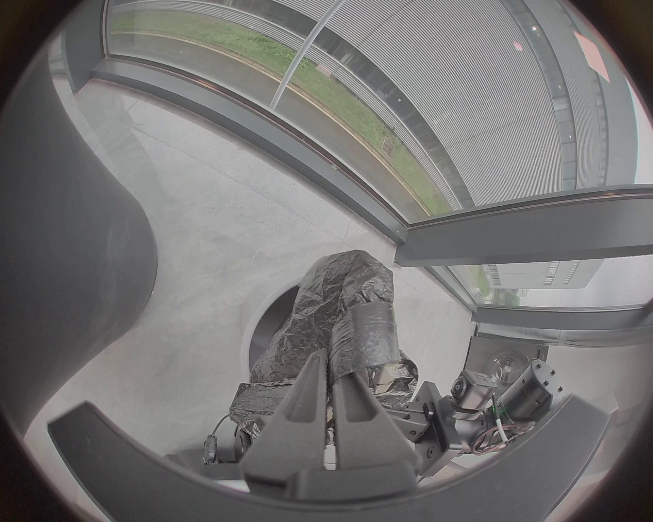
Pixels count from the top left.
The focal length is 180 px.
Check whether point <202, 258> lies at a greater depth than point <411, 328>. Write 1 for yes and 0 for no.
Answer:
0
So how far away from us is point <229, 166> in this picture? Report lengths in centimeters.
Answer:
It's 38.6 cm away.
Would you say point <277, 208> lies more than 30 cm from where the camera is? Write 1 for yes and 0 for no.
Answer:
1
Estimate depth: point <447, 283>. Report lengths in centimeters.
Answer:
About 96.2 cm from the camera.
Estimate how far from the lens point <185, 309> is. Report lengths in centimeters.
Answer:
The camera is 32.3 cm from point <185, 309>.
